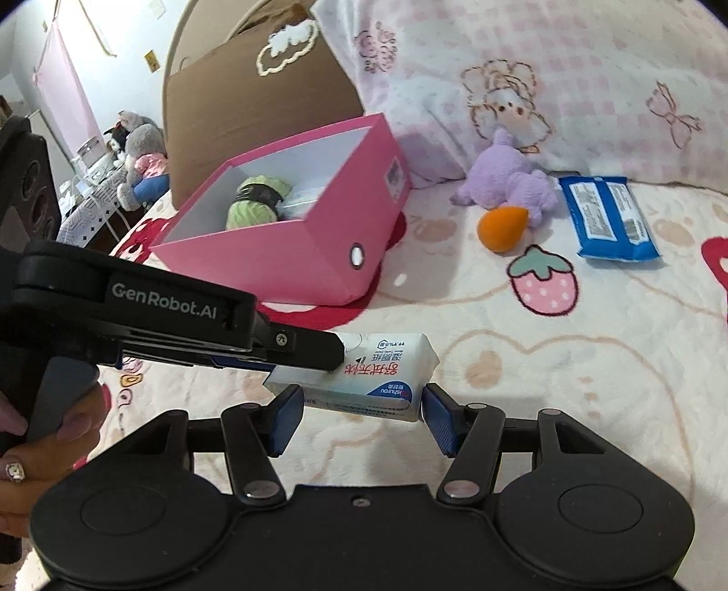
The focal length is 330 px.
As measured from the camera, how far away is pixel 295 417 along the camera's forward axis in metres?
0.12

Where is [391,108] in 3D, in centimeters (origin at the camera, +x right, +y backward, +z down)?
(3.9, -37.5, -26.4)

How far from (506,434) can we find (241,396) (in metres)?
0.27

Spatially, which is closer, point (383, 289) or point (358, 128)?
point (383, 289)

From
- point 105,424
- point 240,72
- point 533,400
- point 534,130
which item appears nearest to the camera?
point 533,400

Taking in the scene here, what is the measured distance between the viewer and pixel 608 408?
0.18 meters

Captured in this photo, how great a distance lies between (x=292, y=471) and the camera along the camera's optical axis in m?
0.24

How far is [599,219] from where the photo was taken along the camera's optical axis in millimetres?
248

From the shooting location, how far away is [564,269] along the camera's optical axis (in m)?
0.26

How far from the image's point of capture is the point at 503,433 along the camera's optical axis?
0.08 m

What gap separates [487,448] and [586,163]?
1.227 ft

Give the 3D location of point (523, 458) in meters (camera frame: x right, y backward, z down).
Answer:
(0.101, -0.181, 0.089)

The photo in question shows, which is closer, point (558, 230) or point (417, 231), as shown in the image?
point (558, 230)

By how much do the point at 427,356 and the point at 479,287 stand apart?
0.17 m

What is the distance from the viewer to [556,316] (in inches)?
9.48

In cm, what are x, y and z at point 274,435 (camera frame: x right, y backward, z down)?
(-2.6, -9.4, 3.6)

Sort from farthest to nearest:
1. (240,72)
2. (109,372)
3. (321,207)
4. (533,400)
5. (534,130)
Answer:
(240,72) > (109,372) > (534,130) > (321,207) > (533,400)

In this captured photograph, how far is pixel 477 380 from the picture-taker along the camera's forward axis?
236 millimetres

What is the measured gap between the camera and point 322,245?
270mm

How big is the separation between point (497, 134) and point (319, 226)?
0.772ft

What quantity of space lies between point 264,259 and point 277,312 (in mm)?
75

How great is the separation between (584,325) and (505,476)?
5.27 inches

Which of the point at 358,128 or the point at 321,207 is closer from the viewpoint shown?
the point at 321,207
